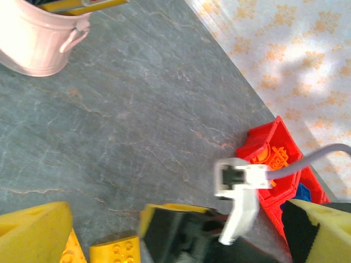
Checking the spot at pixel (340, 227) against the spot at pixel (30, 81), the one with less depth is the spot at pixel (340, 227).
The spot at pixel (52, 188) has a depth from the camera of 24.7 cm.
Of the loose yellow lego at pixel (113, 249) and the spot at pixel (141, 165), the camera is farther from the spot at pixel (141, 165).
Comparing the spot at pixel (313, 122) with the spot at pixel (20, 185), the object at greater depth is the spot at pixel (313, 122).
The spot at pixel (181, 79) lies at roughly 45.5 cm from the camera.
